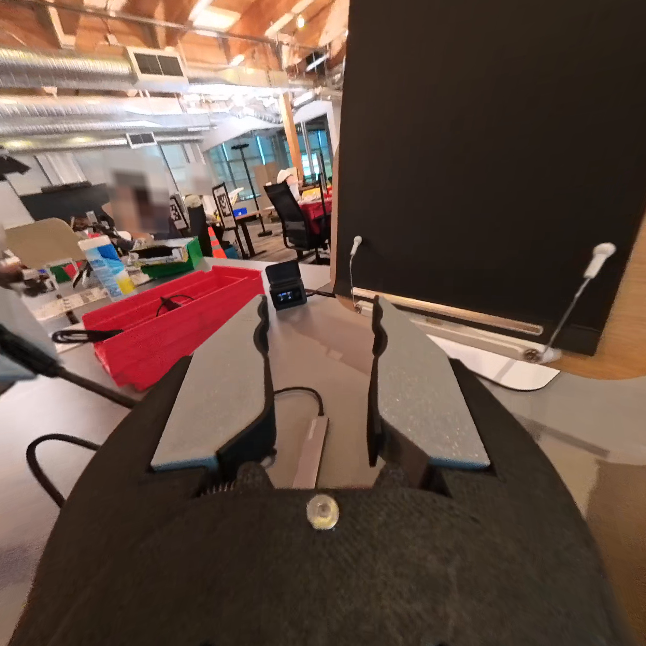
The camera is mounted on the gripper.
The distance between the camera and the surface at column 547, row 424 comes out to 0.259 m.
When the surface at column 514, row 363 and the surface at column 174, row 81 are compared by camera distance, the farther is the surface at column 174, row 81.
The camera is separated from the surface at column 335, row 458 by 0.269 m.
